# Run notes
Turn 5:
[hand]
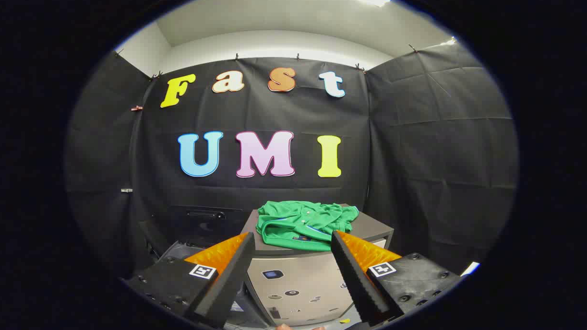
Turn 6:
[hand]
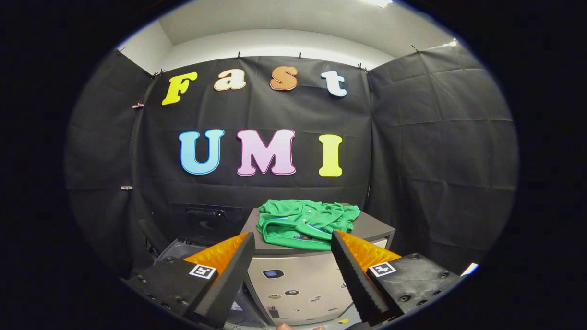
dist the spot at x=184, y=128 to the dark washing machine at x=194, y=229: 0.756 meters
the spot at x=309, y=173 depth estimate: 1.013 meters
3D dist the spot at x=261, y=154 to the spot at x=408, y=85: 1.124 meters
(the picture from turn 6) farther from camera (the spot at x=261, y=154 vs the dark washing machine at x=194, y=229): the spot at x=261, y=154
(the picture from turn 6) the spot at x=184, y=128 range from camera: 0.867 meters
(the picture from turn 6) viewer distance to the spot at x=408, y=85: 0.690 meters
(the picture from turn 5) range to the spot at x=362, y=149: 1.069 meters
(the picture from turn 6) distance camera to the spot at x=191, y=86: 0.863 meters
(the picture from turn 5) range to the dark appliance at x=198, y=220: 0.555 meters
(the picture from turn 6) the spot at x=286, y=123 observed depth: 0.994 meters
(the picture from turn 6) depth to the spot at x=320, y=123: 1.024 meters
